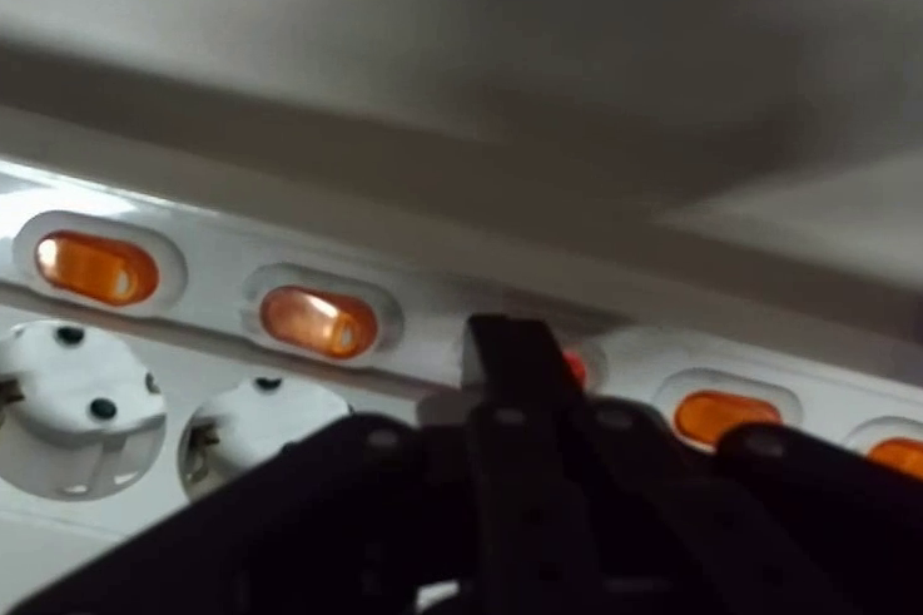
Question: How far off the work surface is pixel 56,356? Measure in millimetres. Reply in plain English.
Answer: Its height is 22 mm.

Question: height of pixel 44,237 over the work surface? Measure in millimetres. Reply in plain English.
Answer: Its height is 36 mm.

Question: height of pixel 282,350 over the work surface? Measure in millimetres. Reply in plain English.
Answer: Its height is 36 mm.

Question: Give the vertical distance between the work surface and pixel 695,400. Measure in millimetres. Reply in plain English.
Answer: Its height is 36 mm.

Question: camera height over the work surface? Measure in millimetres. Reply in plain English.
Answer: It's 193 mm up.

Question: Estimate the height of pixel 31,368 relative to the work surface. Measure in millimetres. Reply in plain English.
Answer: It's 22 mm up.

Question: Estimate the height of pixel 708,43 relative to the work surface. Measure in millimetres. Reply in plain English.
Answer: Its height is 0 mm.

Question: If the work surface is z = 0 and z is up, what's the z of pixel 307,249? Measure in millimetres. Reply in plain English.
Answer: Its height is 35 mm.

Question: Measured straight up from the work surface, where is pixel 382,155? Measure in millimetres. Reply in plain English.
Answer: It's 0 mm up.

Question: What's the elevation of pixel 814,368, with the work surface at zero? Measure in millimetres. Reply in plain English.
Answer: Its height is 35 mm.

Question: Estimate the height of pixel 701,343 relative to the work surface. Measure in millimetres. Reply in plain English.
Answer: Its height is 35 mm.

